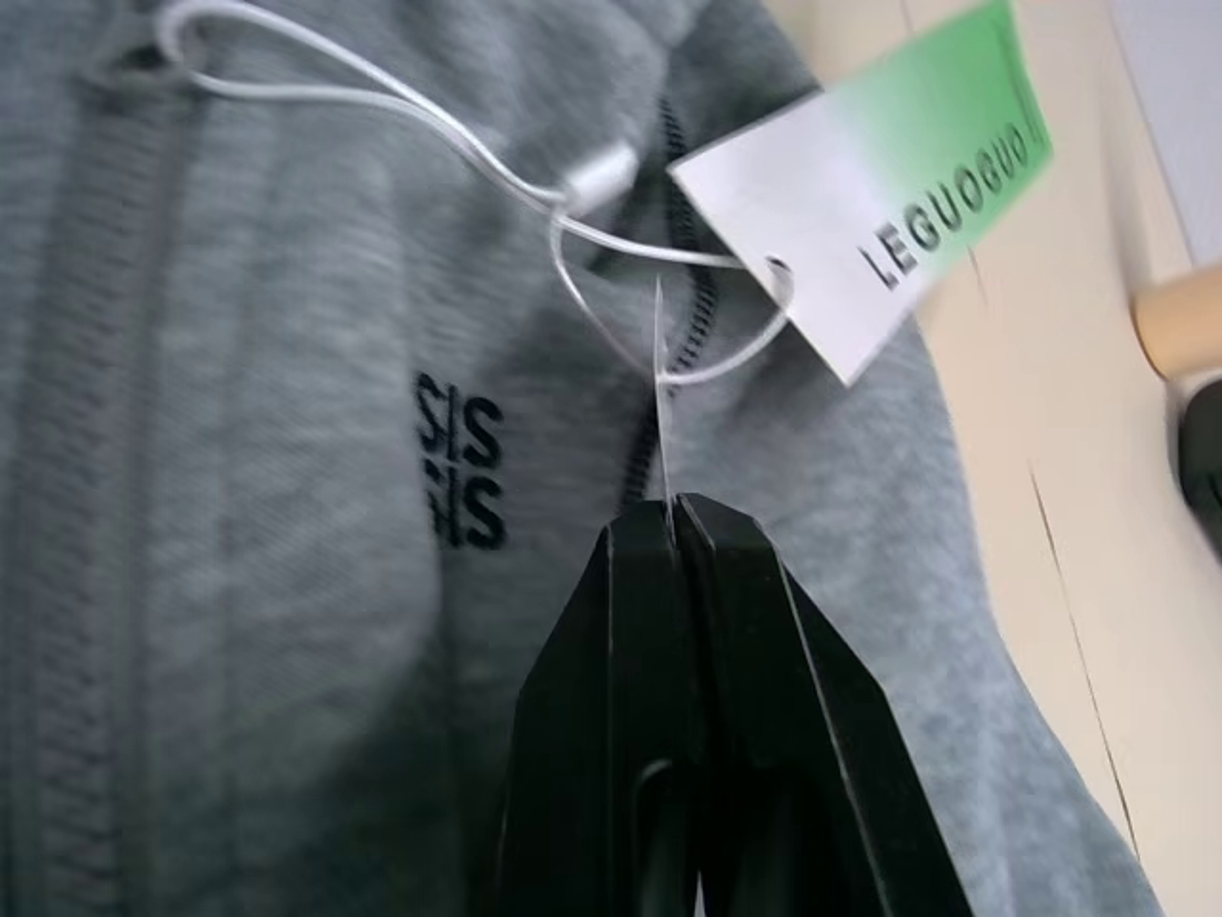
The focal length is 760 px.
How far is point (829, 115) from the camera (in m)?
0.13
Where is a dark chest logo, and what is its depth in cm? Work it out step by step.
Location: (463, 467)
Edge pixels: (458, 391), (463, 547)
Apparent size = sqrt((463 - 458)**2 + (547 - 391)**2) = 156 px
True size ~ 2.1 cm
Depth = focal length * true size / apparent size = 760 * 2.1 / 156 = 10.2 cm
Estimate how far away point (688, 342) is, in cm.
12.2
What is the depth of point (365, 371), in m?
0.09
